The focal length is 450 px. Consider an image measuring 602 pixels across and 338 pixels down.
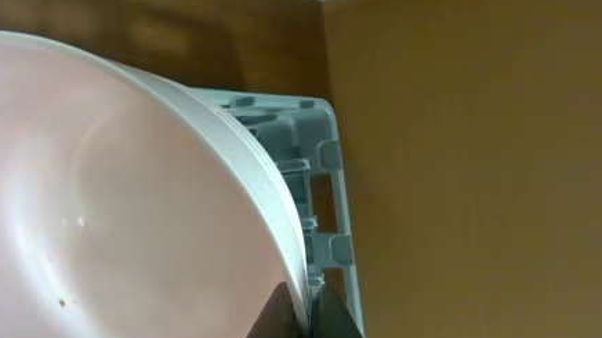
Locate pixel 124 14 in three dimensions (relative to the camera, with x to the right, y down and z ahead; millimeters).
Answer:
(-148, -130, 368)

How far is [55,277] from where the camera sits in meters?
0.146

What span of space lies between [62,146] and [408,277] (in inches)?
23.47

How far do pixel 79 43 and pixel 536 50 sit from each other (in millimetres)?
533

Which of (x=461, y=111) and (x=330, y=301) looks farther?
(x=461, y=111)

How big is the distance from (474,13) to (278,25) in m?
0.270

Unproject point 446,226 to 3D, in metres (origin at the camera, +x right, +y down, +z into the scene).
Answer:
(0.204, 0.081, 0.634)

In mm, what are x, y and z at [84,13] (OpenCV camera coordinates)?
(-166, -120, 336)

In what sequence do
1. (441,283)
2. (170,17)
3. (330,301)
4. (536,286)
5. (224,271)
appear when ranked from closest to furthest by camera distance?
(330,301) → (224,271) → (170,17) → (536,286) → (441,283)

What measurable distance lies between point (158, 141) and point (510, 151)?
0.560m

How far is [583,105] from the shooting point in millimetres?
551

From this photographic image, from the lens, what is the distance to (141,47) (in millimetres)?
379

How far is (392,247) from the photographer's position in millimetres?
671

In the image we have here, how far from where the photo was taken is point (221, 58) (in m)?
0.472

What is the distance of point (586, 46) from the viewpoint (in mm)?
546

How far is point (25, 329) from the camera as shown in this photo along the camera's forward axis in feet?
0.460

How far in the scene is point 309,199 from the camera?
0.475 meters

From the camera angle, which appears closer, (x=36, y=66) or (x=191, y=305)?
(x=36, y=66)

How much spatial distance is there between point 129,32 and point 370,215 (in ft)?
1.449

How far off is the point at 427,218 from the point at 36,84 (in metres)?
0.588

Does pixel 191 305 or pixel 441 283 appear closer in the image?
pixel 191 305

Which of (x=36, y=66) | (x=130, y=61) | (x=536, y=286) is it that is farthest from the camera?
(x=536, y=286)

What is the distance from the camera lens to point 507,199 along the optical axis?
1.959ft
